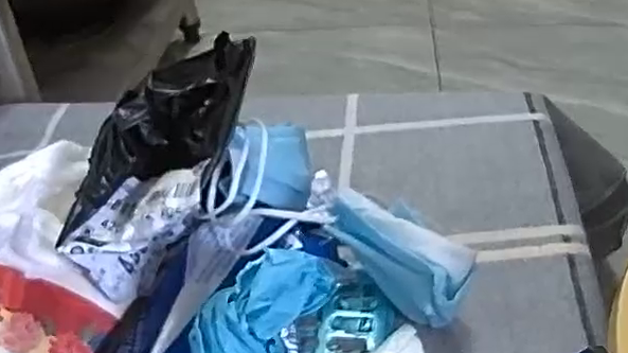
Input: Is the blue face mask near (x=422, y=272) narrow enough to fit in the gripper, which opens to 9 centimeters? Yes or no?
Output: yes
Input: which way should the blue face mask move sideways to be horizontally centered in the image? one word please.
Output: left
